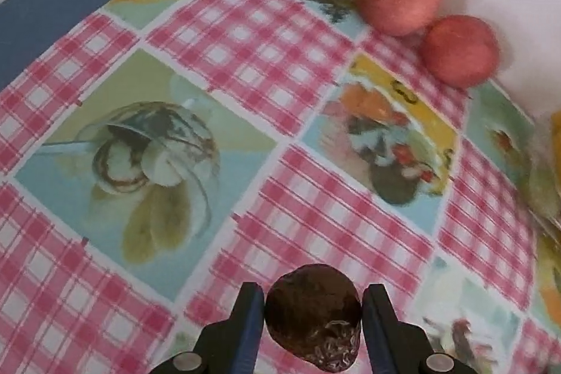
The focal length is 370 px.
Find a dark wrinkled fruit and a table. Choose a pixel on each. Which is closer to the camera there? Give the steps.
Dark wrinkled fruit: pixel (315, 322), depth ≈ 11.3 cm
Table: pixel (242, 44), depth ≈ 24.3 cm
Depths: 11.3 < 24.3
Answer: dark wrinkled fruit
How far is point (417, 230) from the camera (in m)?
0.253
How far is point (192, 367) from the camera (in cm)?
7.4
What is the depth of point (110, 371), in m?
0.147
